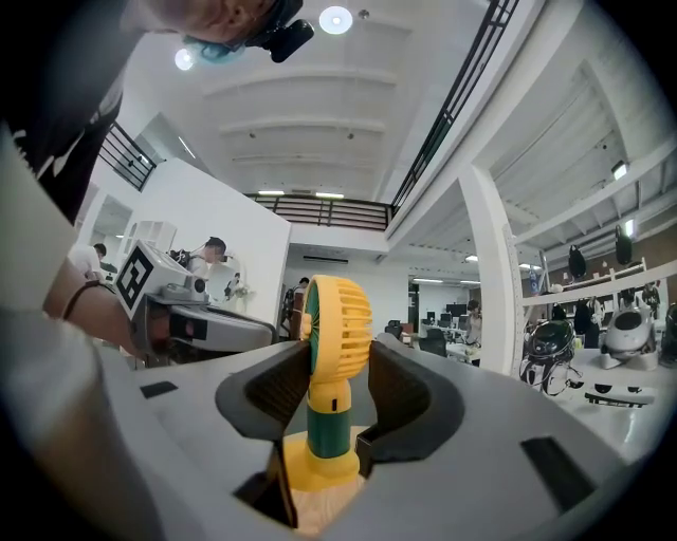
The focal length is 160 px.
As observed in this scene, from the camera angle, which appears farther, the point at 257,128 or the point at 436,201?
the point at 257,128

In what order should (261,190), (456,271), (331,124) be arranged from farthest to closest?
(261,190)
(456,271)
(331,124)

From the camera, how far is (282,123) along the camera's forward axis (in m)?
3.72

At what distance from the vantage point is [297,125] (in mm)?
3797

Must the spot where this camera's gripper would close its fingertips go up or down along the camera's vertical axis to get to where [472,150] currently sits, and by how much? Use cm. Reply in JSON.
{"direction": "up", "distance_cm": 107.0}

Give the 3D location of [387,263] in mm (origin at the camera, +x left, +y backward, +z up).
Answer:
(-1381, -4483, 52)

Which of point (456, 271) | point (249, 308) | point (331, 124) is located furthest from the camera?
point (456, 271)

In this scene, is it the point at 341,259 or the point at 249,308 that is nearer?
the point at 249,308

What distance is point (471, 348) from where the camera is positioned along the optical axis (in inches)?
71.84

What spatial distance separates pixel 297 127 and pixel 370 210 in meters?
3.49

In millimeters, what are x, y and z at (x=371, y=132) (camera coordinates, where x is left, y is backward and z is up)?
(-946, -3862, 3884)

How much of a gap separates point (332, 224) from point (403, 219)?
1.63 metres

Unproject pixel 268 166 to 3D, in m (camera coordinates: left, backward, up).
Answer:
(2.794, -5.431, 3.894)

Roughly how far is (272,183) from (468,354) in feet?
27.01

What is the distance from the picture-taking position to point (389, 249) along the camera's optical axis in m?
3.35

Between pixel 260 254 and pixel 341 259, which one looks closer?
pixel 260 254

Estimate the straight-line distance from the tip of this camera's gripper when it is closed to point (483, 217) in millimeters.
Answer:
1505

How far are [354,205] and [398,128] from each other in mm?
2238

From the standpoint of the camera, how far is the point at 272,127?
12.610ft

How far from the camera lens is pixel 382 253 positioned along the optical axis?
345.8 cm

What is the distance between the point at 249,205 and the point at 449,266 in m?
5.55

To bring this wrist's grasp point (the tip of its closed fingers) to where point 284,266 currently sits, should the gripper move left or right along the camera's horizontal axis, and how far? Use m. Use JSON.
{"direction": "left", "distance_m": 0.639}

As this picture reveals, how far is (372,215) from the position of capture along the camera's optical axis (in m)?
3.73

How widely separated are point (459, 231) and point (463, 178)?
6.066 feet

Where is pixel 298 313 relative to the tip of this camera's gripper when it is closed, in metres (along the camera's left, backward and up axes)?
(0.795, -2.948, -0.896)

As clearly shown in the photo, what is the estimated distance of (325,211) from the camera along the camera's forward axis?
12.157 ft

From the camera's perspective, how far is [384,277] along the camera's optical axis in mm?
4373
